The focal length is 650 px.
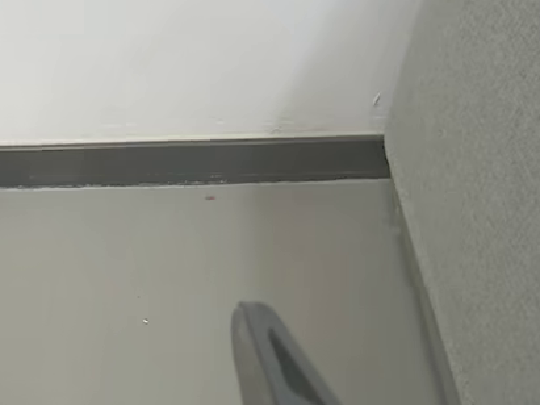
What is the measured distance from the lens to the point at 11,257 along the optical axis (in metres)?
0.53

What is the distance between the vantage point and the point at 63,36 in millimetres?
500

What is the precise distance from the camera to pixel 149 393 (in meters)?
0.45

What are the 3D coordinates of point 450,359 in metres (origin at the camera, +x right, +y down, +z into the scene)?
(0.095, 0.084, 0.357)

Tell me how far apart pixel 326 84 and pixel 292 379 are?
47.3 centimetres

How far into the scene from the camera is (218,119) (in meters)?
0.56

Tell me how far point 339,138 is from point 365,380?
8.42 inches

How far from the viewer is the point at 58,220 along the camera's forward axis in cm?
56.4

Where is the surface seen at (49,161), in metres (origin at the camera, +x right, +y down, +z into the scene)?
(-0.200, -0.041, 0.572)

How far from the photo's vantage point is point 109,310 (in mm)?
496

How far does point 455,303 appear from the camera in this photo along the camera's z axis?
0.36 metres

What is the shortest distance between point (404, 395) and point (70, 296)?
26.7cm

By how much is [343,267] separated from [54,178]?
27.3 centimetres

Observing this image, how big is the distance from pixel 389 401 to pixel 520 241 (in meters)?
0.20

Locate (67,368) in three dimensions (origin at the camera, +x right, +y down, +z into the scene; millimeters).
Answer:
(-150, 124, 456)

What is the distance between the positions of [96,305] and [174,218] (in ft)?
0.37

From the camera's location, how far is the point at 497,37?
1.154 ft

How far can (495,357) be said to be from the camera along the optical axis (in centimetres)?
31.1
